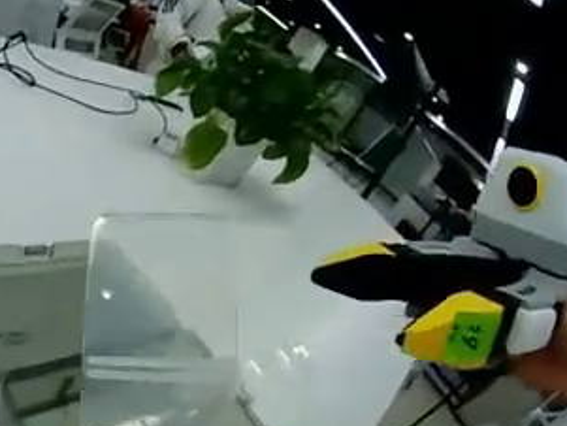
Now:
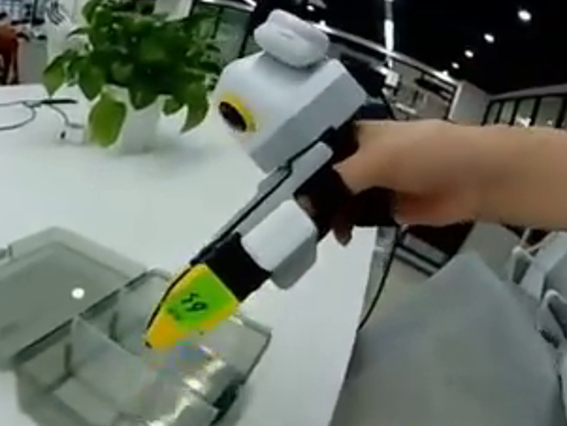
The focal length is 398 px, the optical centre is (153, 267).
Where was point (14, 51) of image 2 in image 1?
[142, 35]
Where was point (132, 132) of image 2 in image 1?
[224, 165]
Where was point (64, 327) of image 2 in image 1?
[73, 359]
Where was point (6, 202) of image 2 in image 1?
[72, 191]
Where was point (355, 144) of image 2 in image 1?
moved
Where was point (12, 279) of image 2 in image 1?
[42, 282]
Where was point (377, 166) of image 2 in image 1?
moved
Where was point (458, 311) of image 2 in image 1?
out of view
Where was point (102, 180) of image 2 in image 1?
[176, 203]
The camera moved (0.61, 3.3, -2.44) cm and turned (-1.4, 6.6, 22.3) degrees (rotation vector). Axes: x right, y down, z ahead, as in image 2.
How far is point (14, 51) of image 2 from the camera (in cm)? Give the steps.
In image 1: (142, 35)
Lens distortion: too large to triangulate
Depth: about 354.6 cm
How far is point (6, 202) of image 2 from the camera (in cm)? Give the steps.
In image 1: (72, 191)
Lens distortion: too large to triangulate
Depth: about 47.8 cm
